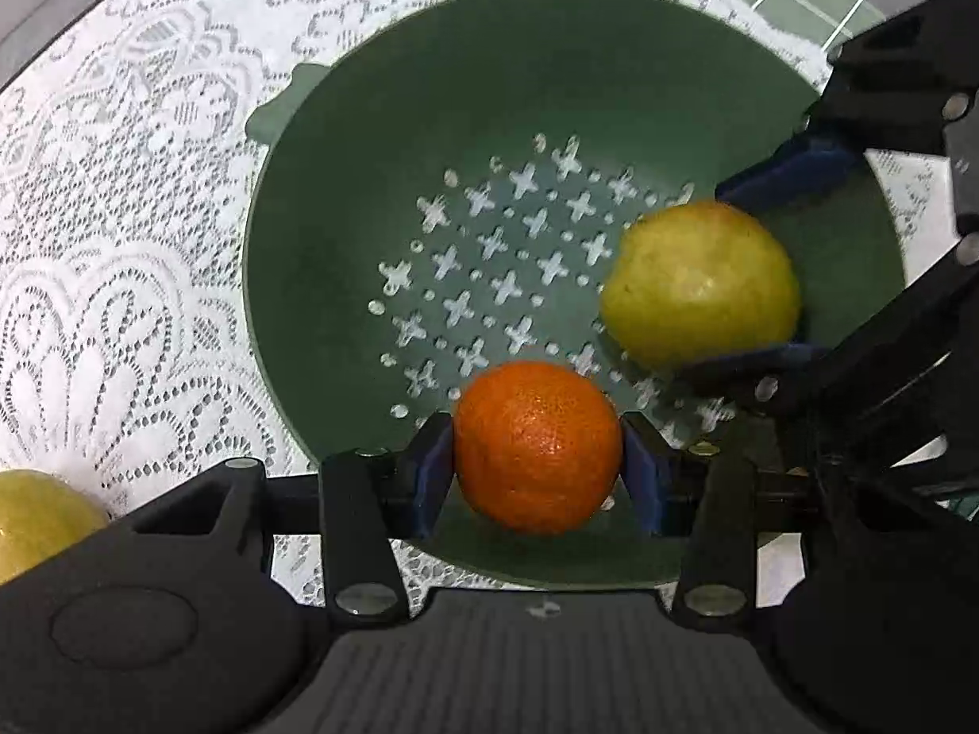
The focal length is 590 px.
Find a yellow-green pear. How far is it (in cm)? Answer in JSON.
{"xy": [699, 282], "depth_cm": 18.1}
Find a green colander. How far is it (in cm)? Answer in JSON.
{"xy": [414, 90], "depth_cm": 20.0}
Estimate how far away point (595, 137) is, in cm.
25.1
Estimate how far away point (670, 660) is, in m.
0.051
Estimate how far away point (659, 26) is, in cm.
20.4
